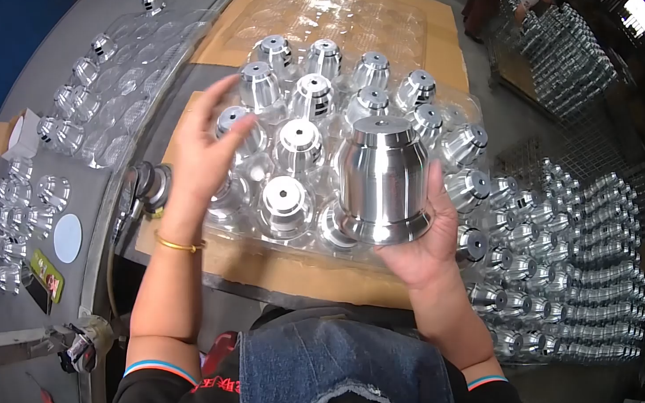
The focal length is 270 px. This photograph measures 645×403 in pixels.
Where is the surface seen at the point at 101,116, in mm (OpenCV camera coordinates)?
(-595, -238, 532)

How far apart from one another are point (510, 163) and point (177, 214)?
1.837 metres

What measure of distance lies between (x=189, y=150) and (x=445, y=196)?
0.755 ft

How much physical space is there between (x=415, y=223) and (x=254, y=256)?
0.363 metres

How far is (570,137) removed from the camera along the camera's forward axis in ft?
3.671

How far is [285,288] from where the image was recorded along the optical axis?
497mm

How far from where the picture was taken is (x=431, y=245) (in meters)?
0.225

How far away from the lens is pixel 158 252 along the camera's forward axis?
0.245 metres

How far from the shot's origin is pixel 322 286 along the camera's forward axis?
50.4 cm

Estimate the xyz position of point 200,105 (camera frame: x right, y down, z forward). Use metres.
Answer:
(-0.114, -0.091, 0.227)

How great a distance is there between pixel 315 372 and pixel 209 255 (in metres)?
0.378

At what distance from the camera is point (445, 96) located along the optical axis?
643 mm

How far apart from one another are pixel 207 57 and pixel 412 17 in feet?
2.368

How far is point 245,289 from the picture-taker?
493 mm

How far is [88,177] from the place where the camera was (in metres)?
0.503

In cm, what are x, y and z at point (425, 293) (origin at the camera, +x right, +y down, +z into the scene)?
(9.7, 8.6, 23.4)

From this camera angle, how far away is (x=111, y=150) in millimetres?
513
